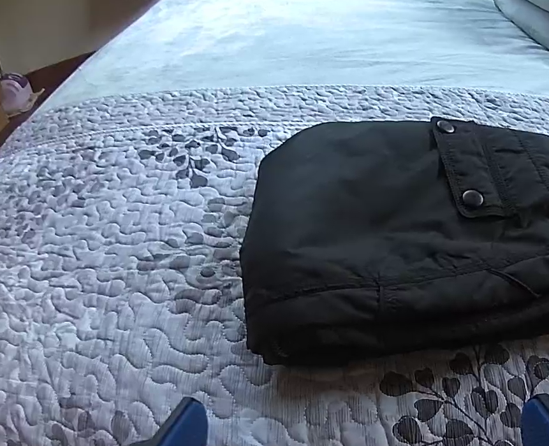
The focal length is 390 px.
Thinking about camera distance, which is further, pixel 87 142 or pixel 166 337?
pixel 87 142

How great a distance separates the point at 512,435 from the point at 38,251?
1.752ft

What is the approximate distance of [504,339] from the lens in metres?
0.279

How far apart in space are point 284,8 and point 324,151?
921 mm

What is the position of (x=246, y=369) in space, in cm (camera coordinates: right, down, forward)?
(-2.5, 11.4, 29.5)

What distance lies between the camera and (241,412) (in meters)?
0.268

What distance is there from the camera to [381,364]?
0.929 feet

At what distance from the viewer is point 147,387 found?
0.943 ft

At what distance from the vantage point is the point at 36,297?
1.221 feet

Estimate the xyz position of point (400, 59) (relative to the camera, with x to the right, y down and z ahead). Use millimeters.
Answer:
(248, -359, 757)

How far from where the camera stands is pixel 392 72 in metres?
0.711

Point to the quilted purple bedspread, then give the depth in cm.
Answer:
[78, 267], 39.6 cm

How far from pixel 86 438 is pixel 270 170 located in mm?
288

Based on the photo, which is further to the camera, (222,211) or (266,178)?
(222,211)

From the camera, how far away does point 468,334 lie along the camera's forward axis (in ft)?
0.798

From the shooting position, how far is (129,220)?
1.454 ft

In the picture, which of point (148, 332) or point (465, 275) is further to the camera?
point (148, 332)

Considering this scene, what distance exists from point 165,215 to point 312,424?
28.4cm
